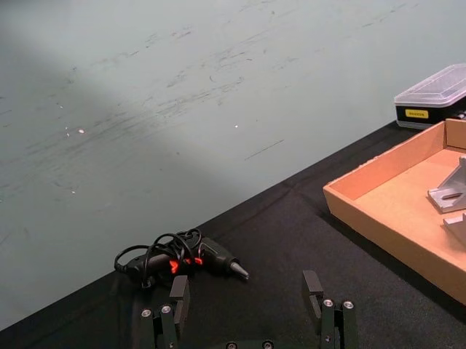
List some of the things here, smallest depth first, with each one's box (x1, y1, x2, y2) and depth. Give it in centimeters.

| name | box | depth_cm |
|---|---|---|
| metal bracket | [428, 156, 466, 213] | 30.1 |
| cardboard box | [323, 120, 466, 305] | 34.0 |
| clear lid plastic case | [395, 63, 466, 108] | 44.3 |

